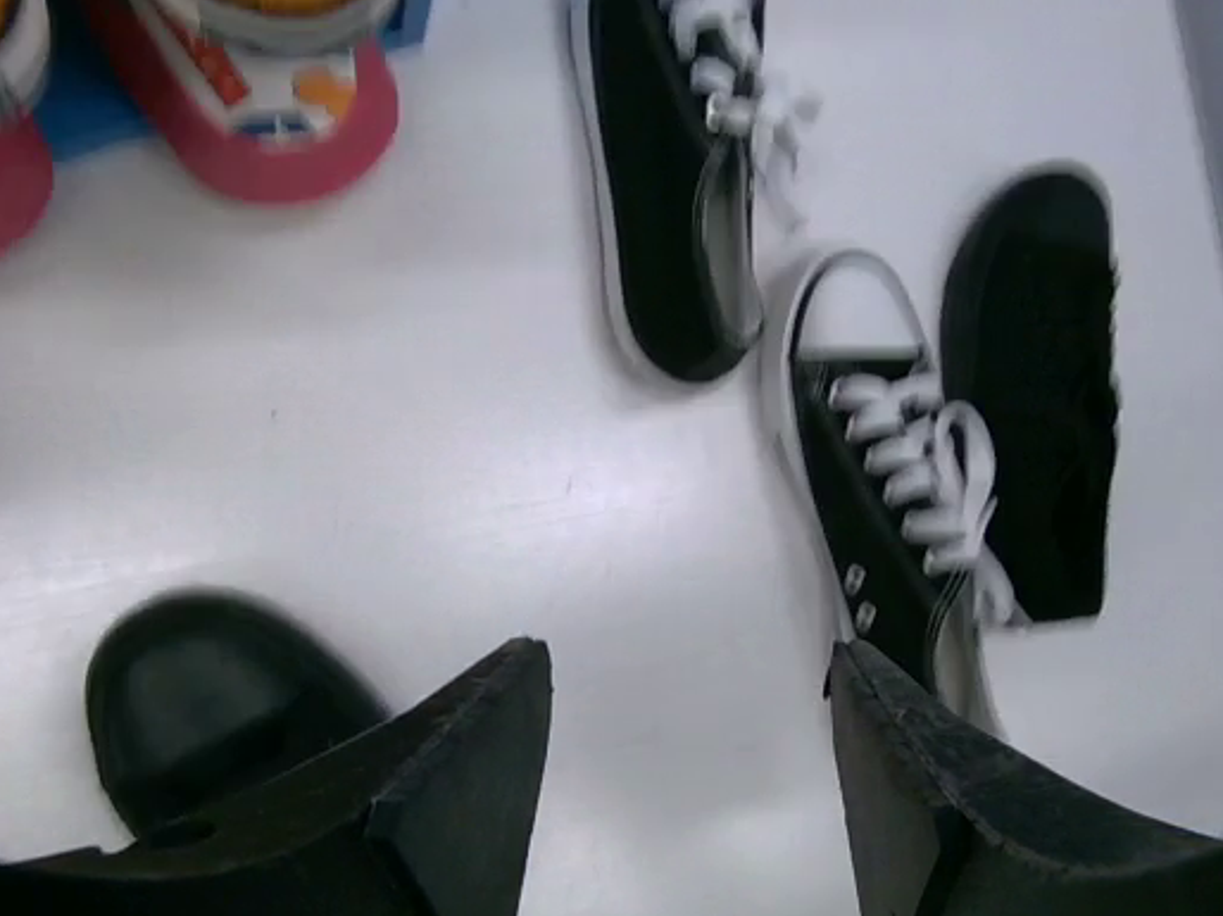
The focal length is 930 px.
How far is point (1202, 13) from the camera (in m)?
0.606
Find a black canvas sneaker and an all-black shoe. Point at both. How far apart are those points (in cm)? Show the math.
Black canvas sneaker: pixel (688, 120), depth ≈ 37.3 cm
All-black shoe: pixel (1029, 310), depth ≈ 46.6 cm
Offset in the image plane ≈ 17.5 cm
Depth offset = 46.6 - 37.3 = 9.3 cm
Straight-line distance = √(offset in the image plane² + depth offset²) = √(17.5² + 9.3²) = 19.8 cm
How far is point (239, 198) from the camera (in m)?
0.338
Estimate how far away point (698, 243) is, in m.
0.371
